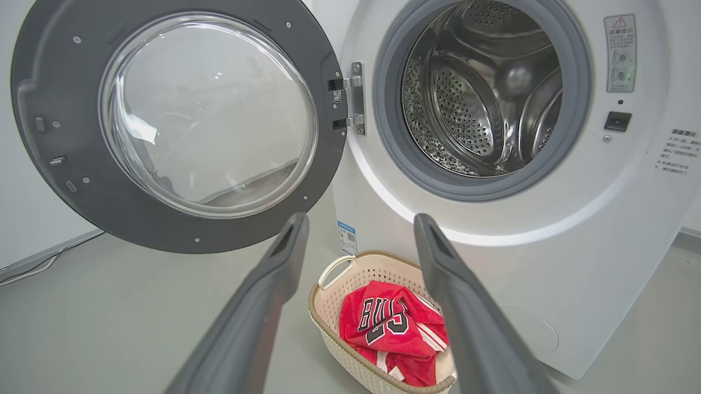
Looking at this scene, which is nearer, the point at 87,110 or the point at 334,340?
the point at 87,110

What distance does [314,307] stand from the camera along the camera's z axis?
1.487 feet

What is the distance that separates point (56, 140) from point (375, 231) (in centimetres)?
50.9

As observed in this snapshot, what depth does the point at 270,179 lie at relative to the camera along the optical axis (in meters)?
0.417

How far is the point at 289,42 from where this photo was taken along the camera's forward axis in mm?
376

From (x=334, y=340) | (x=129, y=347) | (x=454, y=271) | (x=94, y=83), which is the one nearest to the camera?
(x=454, y=271)

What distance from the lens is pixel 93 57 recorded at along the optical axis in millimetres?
278

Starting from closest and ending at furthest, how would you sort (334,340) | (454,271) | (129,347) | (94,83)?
(454,271), (94,83), (334,340), (129,347)

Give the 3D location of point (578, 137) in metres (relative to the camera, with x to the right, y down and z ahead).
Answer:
(0.264, -0.064, 0.300)

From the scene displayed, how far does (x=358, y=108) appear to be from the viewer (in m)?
0.495

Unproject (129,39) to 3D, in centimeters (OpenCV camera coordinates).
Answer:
(-23.6, -16.8, 28.8)

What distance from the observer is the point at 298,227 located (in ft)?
0.299

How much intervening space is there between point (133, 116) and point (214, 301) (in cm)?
49.1

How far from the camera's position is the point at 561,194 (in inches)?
13.17

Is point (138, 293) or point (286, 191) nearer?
point (286, 191)

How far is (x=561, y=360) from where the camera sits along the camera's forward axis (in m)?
0.410

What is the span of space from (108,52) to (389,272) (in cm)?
54.5

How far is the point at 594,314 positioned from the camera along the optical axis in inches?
13.66

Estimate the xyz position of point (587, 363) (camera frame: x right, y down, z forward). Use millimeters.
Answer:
(361, 255, 382)

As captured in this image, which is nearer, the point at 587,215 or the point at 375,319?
the point at 587,215

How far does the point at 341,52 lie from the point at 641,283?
1.692 feet

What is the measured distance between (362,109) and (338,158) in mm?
99

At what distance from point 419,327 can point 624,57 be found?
0.449m
